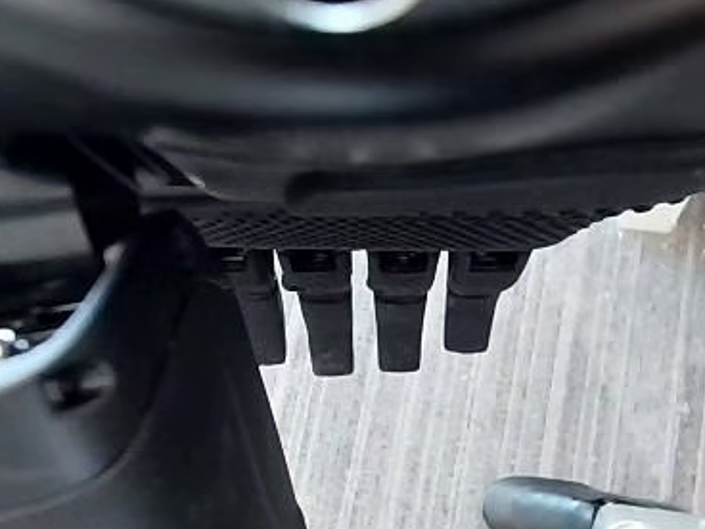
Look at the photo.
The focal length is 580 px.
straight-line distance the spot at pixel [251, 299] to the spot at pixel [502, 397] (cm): 51.2
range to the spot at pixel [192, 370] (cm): 6.2
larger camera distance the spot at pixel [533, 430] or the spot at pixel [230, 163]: spot at pixel [533, 430]
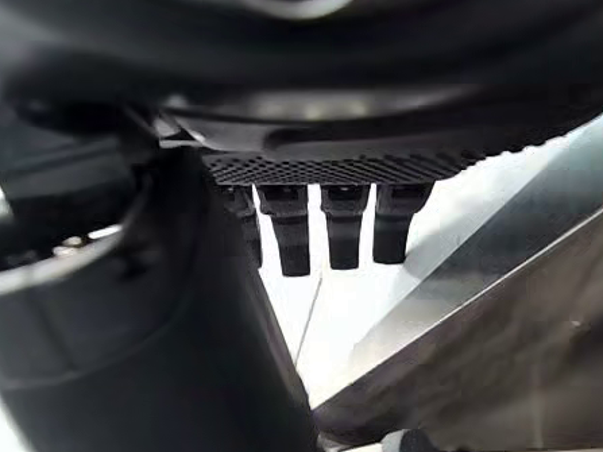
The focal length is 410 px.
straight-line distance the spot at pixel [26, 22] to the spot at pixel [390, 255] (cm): 14.5
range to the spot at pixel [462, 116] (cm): 6.0
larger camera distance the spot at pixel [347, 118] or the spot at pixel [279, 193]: spot at pixel [279, 193]
